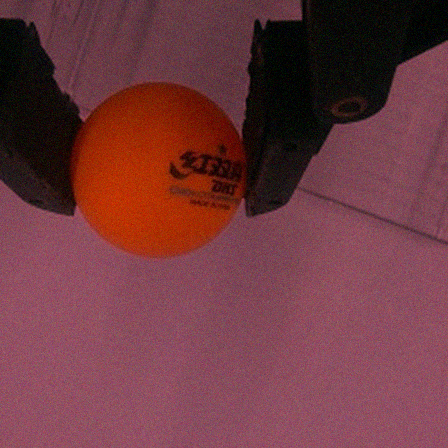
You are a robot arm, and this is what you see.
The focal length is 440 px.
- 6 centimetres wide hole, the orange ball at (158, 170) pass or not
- yes
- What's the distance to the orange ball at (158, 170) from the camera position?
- 7.5 centimetres
